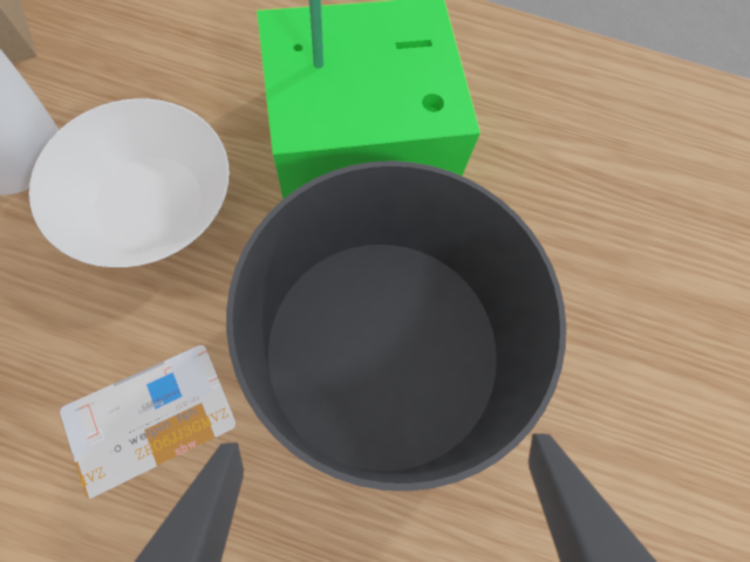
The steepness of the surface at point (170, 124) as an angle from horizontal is 52 deg.
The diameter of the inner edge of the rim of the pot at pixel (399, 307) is 14.4 cm.
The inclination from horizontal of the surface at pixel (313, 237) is 88 deg.
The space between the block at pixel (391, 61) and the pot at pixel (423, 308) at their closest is 2.7 cm.
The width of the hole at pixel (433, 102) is 1.3 cm.
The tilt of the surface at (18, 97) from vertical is 2 deg.
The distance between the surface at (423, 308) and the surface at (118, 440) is 19.1 cm.
